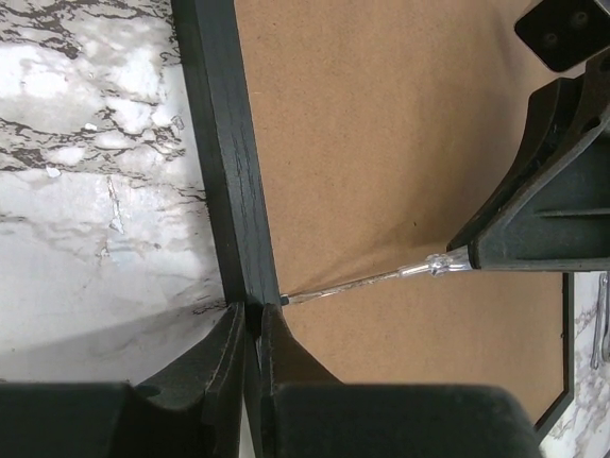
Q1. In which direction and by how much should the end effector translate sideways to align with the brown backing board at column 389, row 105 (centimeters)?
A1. Right by 6.3 centimeters

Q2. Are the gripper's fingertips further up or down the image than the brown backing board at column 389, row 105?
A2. Down

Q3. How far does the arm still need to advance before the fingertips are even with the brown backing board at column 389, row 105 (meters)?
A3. 0.105 meters

